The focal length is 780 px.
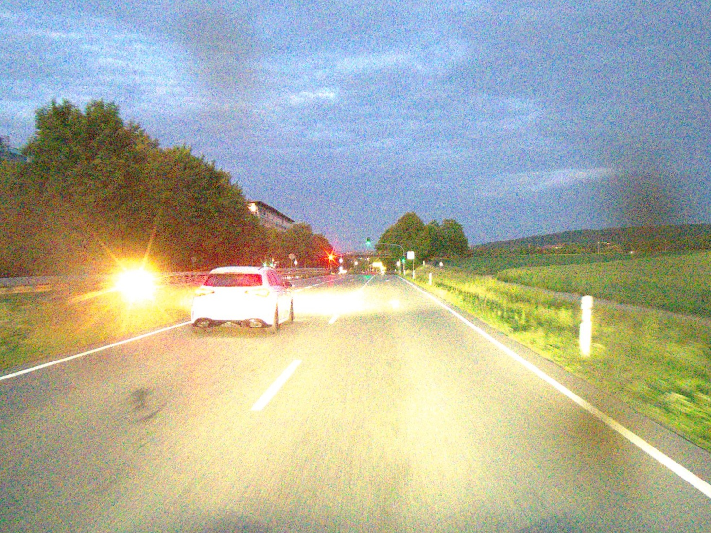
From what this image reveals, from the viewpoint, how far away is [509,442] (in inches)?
262

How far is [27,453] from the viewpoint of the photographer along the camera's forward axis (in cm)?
634

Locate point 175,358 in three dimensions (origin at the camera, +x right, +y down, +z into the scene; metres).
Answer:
(-2.84, 1.38, 12.58)

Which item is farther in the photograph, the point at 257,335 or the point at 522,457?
the point at 257,335

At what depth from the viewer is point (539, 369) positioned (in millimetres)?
11335

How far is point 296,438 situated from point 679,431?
3540mm

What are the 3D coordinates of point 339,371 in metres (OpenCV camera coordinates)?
(-0.21, 1.40, 11.05)

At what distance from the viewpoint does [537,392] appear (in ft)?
30.5

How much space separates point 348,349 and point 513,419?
653cm

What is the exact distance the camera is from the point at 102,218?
54352 mm

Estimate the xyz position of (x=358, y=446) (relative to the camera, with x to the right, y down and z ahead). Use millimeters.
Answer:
(32, 1457, 6679)

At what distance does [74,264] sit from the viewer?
55.1 meters

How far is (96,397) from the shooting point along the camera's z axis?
8984 millimetres

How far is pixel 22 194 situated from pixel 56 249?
443cm

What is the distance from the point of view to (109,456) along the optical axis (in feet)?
20.6

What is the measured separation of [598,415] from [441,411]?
1.59 m

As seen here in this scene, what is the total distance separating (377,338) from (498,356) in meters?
3.72

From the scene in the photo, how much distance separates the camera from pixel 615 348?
14.3 meters

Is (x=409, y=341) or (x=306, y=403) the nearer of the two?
(x=306, y=403)

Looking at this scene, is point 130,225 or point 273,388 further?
point 130,225

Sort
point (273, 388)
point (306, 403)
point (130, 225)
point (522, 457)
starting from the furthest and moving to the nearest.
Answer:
1. point (130, 225)
2. point (273, 388)
3. point (306, 403)
4. point (522, 457)

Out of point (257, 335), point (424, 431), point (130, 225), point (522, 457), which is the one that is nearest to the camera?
point (522, 457)

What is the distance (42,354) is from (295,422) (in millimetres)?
6878
